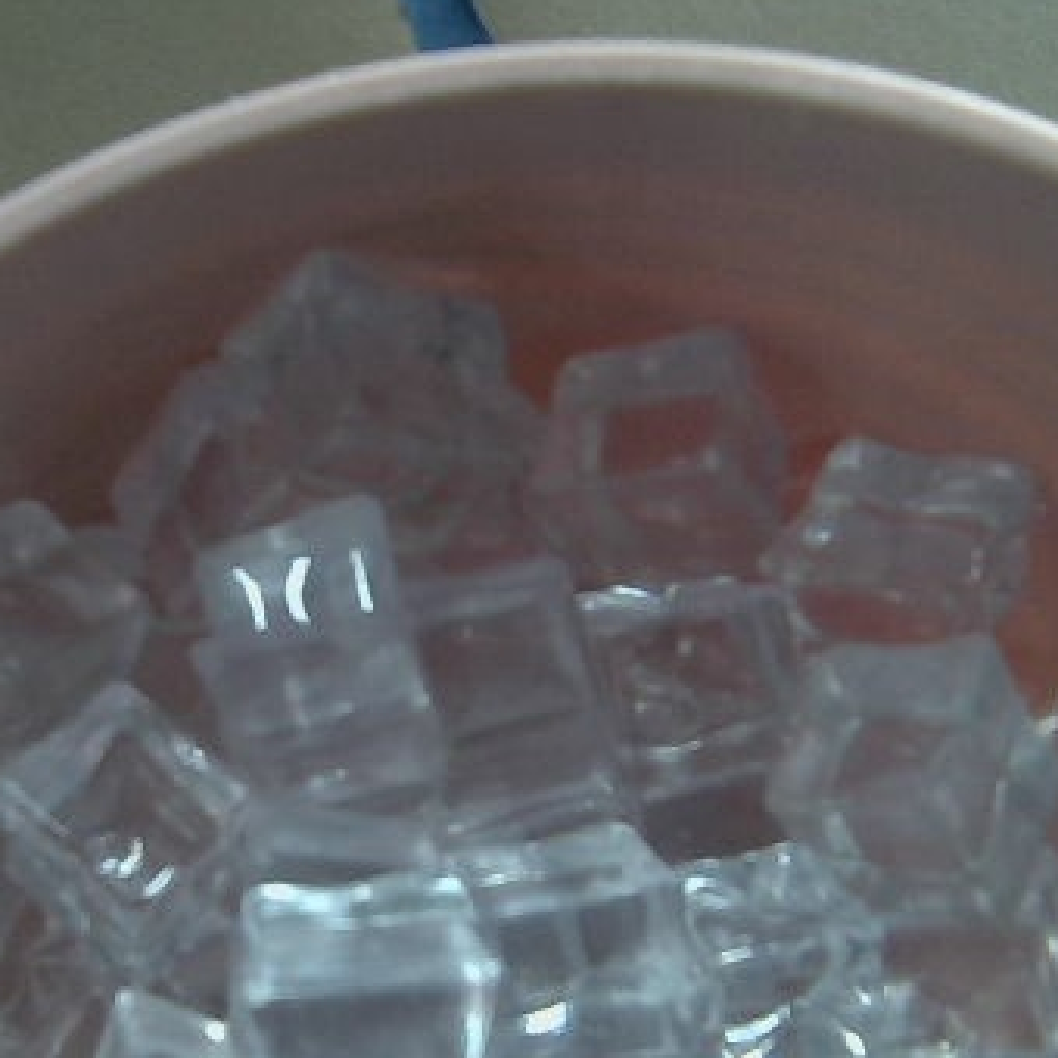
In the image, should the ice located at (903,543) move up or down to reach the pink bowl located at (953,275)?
up
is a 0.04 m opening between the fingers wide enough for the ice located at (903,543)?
yes
